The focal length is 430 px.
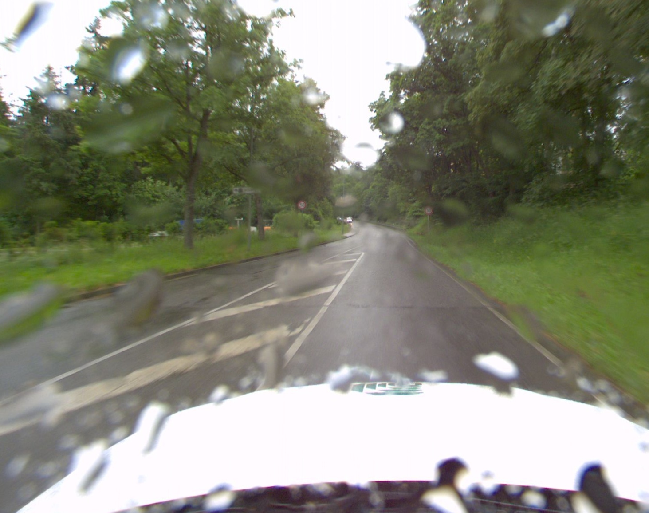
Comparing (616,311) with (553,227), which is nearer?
(616,311)

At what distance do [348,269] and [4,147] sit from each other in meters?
9.16

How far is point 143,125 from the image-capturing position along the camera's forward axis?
16.4 m

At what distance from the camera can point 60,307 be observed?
9.17 m

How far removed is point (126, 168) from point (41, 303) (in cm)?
5447

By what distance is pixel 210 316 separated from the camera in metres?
7.62

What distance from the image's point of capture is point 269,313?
760 cm

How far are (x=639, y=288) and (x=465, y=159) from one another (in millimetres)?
39150

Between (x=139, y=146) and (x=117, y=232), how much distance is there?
8254 mm

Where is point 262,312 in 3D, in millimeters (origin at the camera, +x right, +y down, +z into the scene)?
(-1002, 928, 7721)

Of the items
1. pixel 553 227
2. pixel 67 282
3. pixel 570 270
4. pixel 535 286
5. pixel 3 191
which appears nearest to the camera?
pixel 535 286

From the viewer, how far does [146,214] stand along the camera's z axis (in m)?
54.5

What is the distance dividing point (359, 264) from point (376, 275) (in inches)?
127

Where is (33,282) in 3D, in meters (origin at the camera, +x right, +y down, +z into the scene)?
(-6.14, 0.49, 10.29)

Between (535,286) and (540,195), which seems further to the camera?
(540,195)

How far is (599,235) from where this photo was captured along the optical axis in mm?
10920

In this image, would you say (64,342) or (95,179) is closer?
(64,342)

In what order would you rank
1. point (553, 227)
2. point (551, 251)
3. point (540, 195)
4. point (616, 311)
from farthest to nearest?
point (540, 195)
point (553, 227)
point (551, 251)
point (616, 311)

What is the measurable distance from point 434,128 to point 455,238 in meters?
9.44

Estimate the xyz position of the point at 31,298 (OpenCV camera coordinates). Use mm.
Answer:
(-5284, 720, 8818)

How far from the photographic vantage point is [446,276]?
11764 mm

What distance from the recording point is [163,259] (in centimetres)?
1531

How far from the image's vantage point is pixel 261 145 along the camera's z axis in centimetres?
3161
